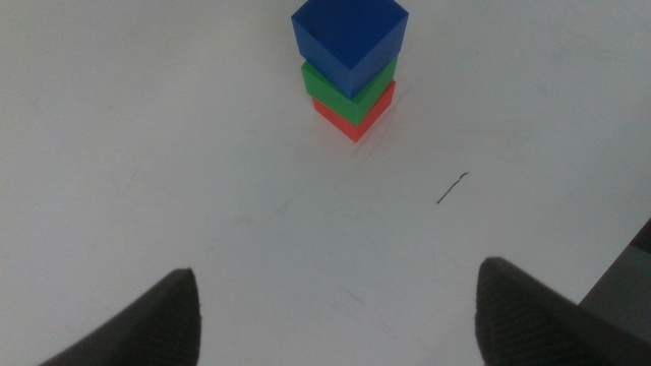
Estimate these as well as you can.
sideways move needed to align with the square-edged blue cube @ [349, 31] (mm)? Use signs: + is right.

10

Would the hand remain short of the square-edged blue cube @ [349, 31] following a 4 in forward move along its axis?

Yes

